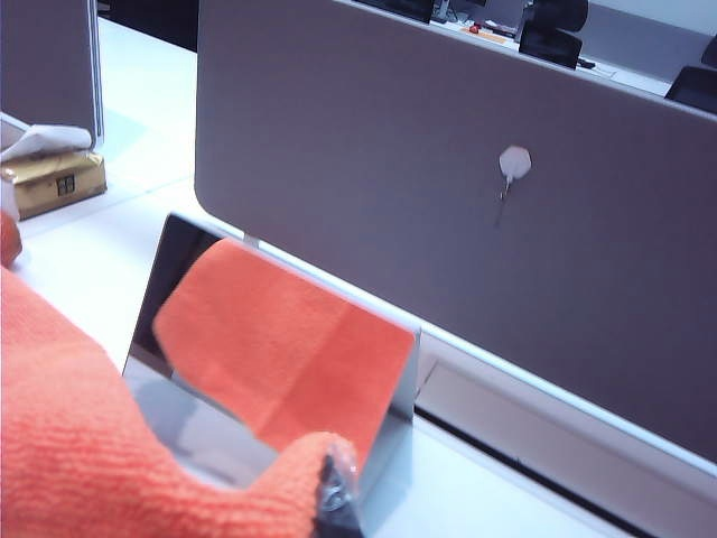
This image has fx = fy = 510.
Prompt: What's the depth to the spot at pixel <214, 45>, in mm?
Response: 617 mm

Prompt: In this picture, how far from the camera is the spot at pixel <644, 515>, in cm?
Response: 49.7 cm

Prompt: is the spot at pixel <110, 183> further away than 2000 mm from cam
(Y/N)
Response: N

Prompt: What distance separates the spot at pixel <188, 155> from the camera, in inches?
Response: 37.3 in

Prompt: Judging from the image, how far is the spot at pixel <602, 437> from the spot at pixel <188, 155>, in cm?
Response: 80.6 cm

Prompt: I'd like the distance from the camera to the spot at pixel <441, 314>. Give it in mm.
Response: 627 mm

